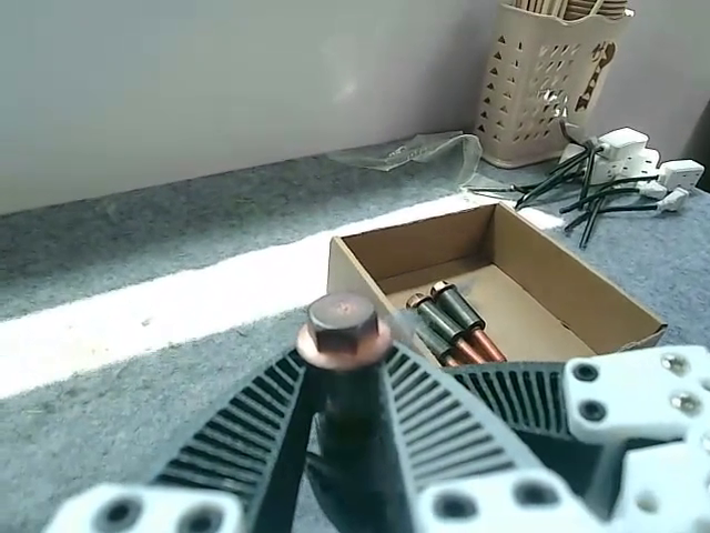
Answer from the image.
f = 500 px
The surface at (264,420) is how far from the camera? 9.9cm
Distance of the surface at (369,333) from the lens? 10.7cm
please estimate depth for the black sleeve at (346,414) 11.6cm
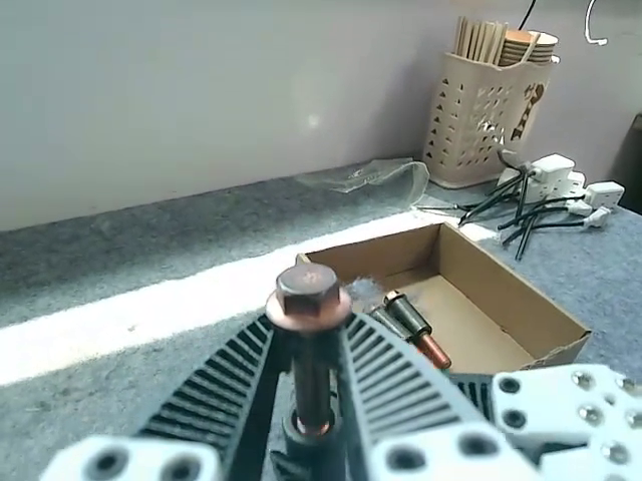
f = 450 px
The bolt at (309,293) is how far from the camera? 10.3cm
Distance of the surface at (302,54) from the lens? 49.7cm
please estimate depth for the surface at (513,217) 54.0cm
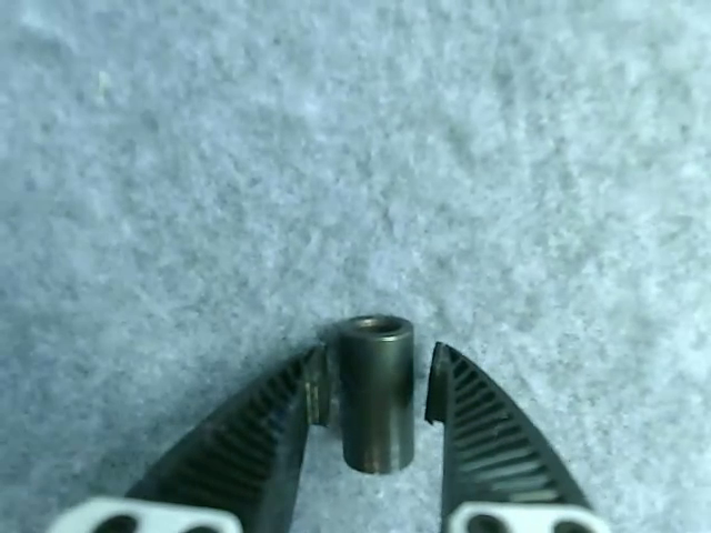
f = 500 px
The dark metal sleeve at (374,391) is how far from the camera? 11.1cm
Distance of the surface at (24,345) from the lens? 11.8cm
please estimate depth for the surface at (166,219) 11.6cm
